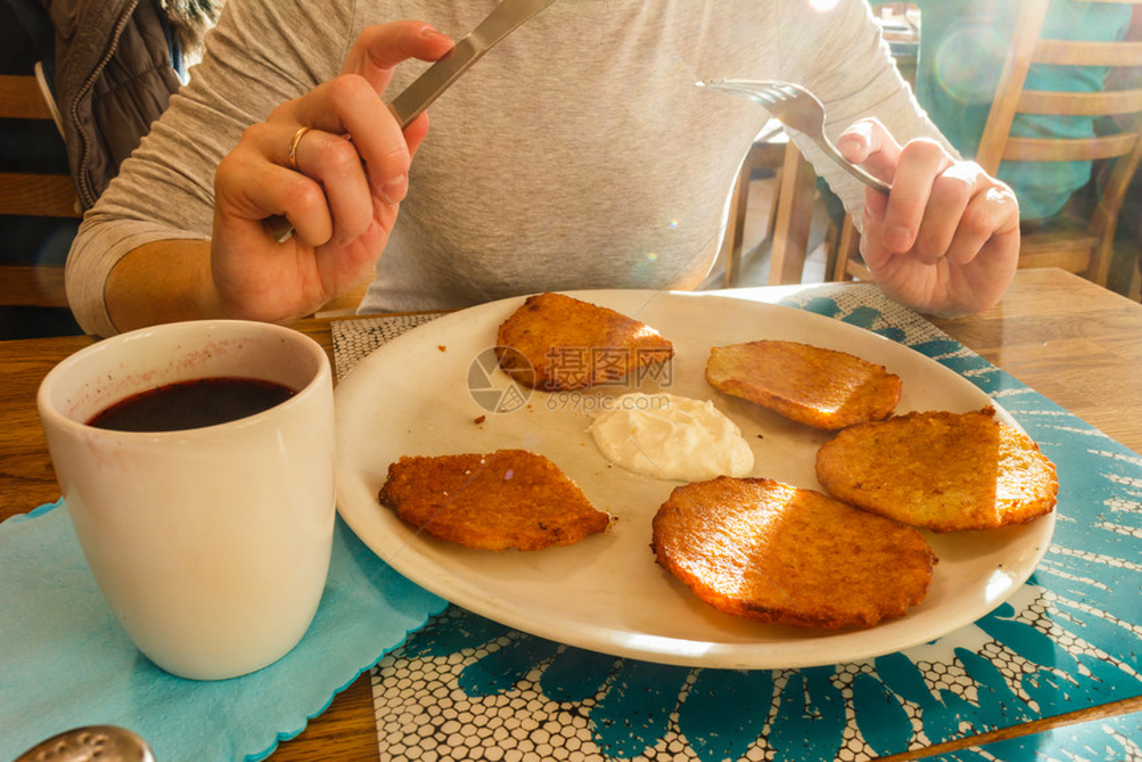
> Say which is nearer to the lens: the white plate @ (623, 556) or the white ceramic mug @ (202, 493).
The white ceramic mug, it seems.
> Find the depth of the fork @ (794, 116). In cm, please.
I'd say 48 cm.
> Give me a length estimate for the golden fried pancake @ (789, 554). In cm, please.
About 10 cm, I think.
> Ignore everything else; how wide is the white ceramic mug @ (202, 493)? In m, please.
Looks like 0.08 m.
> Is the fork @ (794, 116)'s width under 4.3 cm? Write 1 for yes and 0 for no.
1
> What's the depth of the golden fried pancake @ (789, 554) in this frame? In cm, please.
I'd estimate 32 cm.
